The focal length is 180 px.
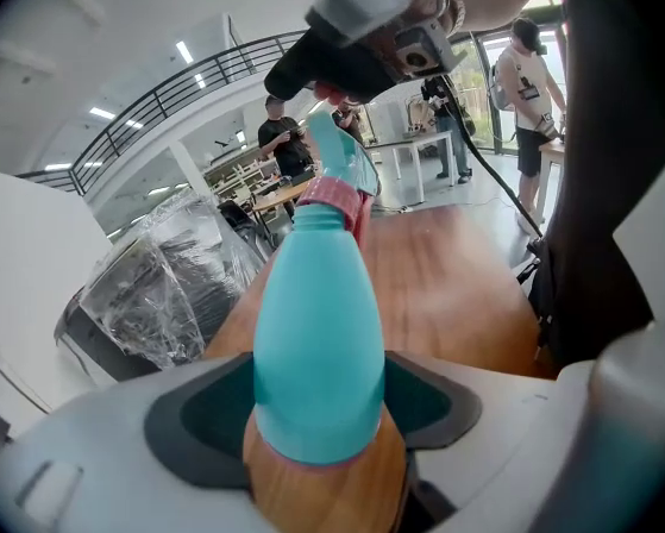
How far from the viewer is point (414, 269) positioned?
326 mm

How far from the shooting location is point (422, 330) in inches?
9.12

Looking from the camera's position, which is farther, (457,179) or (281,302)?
(457,179)

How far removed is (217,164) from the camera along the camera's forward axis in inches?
121.47

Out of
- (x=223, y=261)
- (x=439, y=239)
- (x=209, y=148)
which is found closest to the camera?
(x=439, y=239)

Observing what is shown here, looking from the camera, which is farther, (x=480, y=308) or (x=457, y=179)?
(x=457, y=179)

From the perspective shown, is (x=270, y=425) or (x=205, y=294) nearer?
(x=270, y=425)

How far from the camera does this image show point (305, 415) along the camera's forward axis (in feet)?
0.201

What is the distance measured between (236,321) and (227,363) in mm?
367

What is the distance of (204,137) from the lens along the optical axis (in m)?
2.631

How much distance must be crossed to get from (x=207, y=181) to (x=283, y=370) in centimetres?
430.9

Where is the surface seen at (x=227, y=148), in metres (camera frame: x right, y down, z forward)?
(-2.296, -2.657, 3.190)

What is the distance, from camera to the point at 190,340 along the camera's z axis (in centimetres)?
40.9

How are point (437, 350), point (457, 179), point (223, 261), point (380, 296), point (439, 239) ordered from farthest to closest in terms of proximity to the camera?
point (457, 179) > point (223, 261) > point (439, 239) > point (380, 296) > point (437, 350)

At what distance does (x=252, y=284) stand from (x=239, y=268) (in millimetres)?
197

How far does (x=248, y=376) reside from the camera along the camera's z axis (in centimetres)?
6.7

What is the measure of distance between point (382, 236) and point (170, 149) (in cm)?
398.9

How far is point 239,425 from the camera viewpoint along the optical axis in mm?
58

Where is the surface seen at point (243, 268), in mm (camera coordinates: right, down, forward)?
(-346, 7, 650)

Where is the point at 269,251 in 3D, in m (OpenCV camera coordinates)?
(-0.572, -0.136, 1.569)

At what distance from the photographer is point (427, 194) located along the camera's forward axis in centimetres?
227.9

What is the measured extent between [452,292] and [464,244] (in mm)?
134

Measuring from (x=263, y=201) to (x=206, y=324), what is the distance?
4.719 feet
